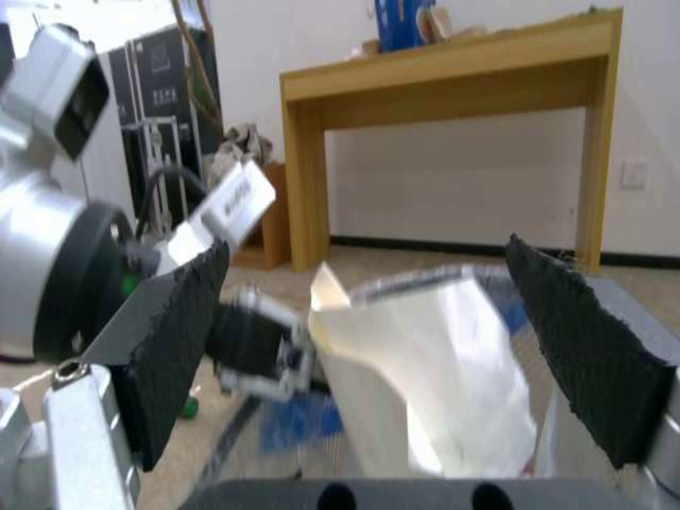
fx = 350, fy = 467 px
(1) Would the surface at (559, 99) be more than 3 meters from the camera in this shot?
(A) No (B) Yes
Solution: A
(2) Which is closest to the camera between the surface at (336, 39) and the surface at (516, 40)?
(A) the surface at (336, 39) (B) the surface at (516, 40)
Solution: B
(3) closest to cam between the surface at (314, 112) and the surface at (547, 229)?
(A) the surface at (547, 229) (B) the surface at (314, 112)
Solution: A
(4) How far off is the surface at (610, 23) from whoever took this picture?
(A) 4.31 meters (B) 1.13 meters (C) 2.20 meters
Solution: B
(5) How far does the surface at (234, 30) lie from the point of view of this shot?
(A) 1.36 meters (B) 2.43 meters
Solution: B
